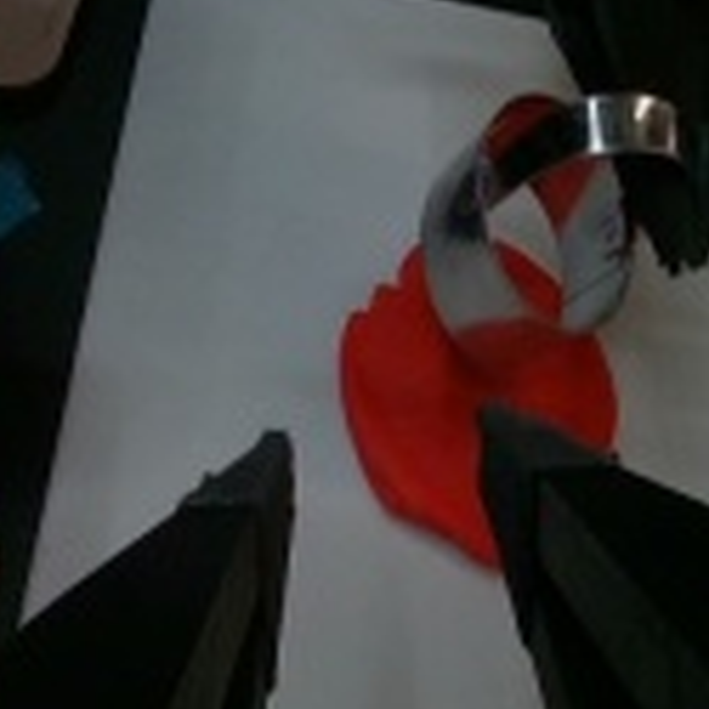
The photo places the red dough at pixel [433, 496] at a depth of 27 cm.
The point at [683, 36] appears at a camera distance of 24 cm.
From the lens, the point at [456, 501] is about 27 cm away.
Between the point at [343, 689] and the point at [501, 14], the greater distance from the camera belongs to the point at [501, 14].
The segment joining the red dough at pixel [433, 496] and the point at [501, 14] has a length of 20 cm.
